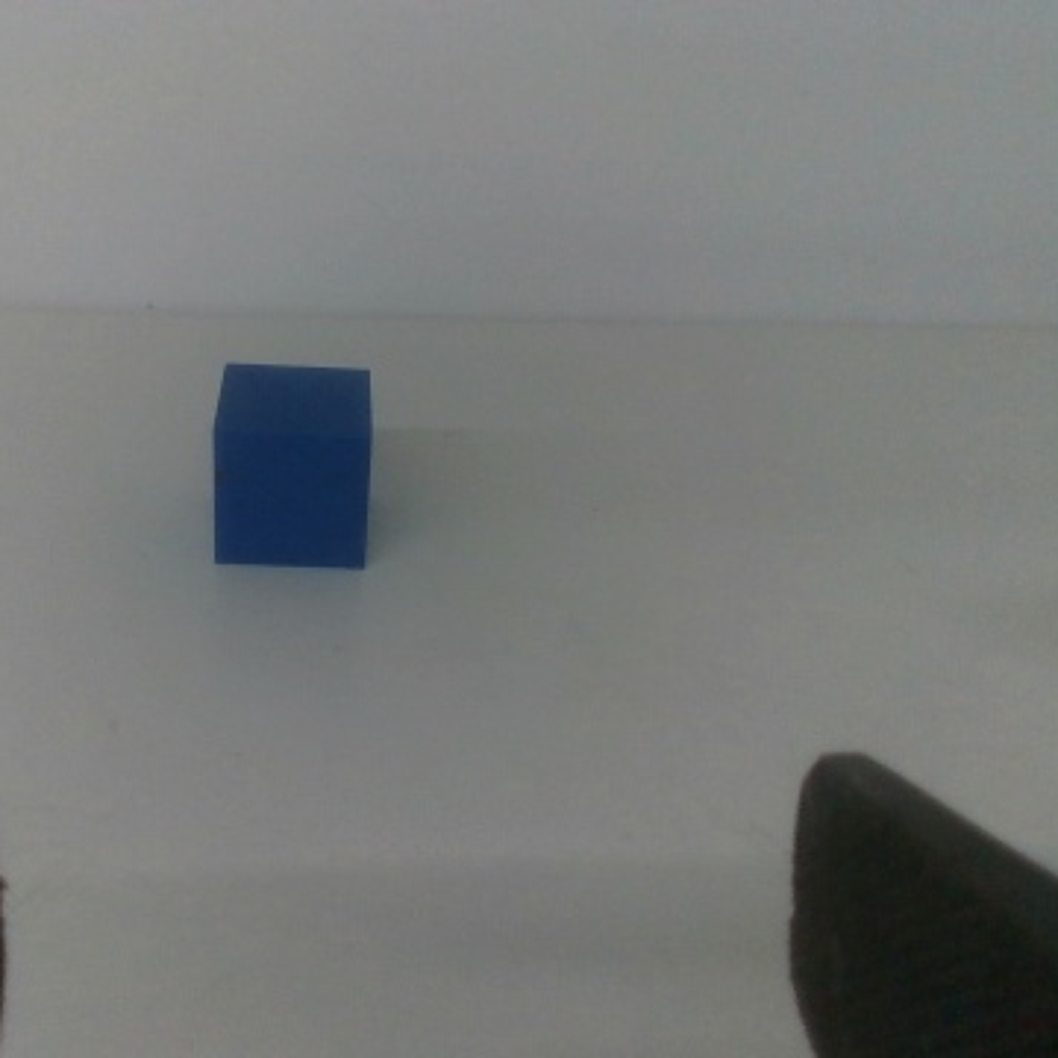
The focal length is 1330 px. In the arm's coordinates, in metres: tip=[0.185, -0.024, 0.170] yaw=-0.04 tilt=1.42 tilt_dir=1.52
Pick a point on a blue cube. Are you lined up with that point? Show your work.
Blue cube: at (295, 465)
Where the gripper would land, going straight down: below the picture
Gap right in the picture ≈ -0.016 m
Gap up in the picture ≈ 0.283 m
Picture right, in the arm's axes = (cos(yaw), sin(yaw)) = (cos(-0.04), sin(-0.04)) = (0.999, -0.040)
Picture up, in the arm's axes = (-sin(yaw), cos(yaw)) = (0.040, 0.999)
Move = gap right * picture right + gap up * picture up = -0.016 * (0.999, -0.040) + 0.283 * (0.040, 0.999) = (-0.005, 0.283) m
Target = tip + move = (0.185, -0.024) + (-0.005, 0.283) = (0.180, 0.259) m
Length of the move = sqrt((-0.005)^2 + 0.283^2) = 0.283 m
Lined up (within 0.02 m)? 0.283 >= 0.02, so no
